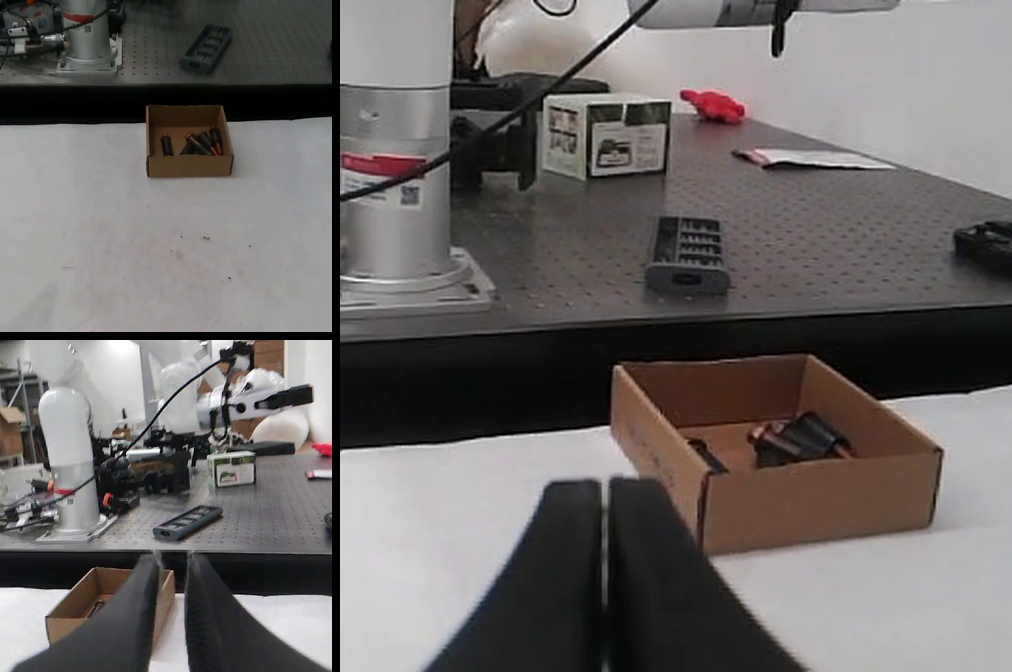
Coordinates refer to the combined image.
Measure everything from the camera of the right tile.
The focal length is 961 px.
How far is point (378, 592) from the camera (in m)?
0.477
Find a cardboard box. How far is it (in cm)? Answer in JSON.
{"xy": [829, 499], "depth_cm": 53.6}
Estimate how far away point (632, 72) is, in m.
2.576
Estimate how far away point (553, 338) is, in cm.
69.6
